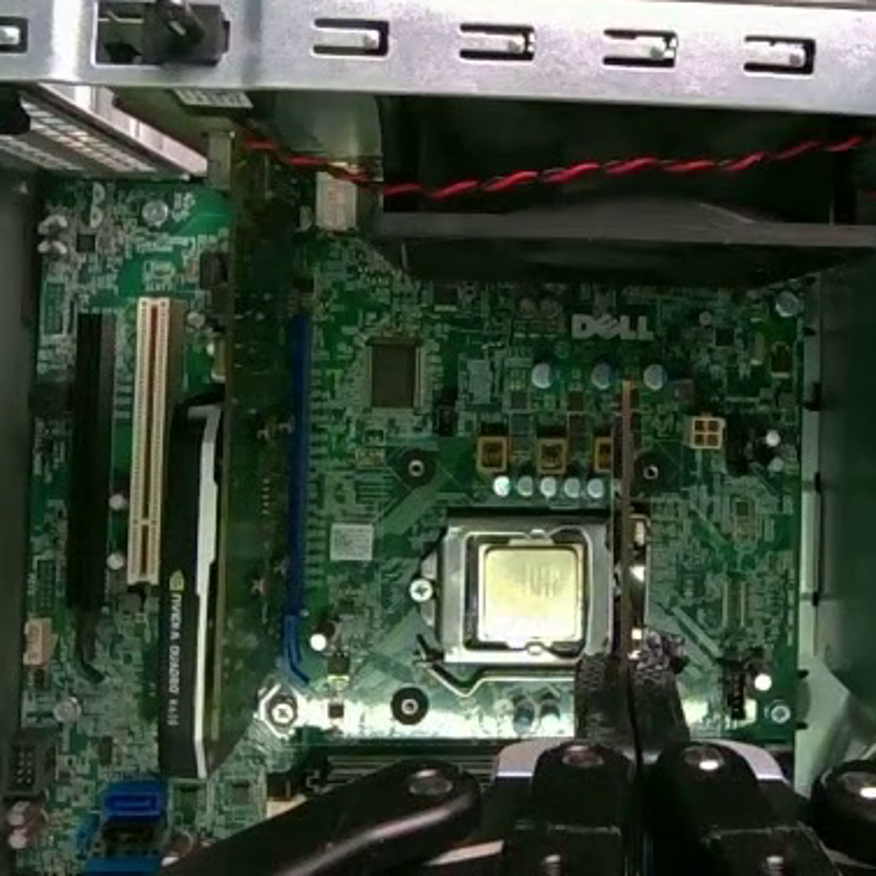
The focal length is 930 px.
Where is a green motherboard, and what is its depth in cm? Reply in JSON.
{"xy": [417, 421], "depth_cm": 29.4}
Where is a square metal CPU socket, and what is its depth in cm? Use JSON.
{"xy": [519, 579], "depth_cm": 28.9}
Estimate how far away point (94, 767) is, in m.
0.28
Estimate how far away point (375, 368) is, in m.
0.29
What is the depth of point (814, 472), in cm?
31.1
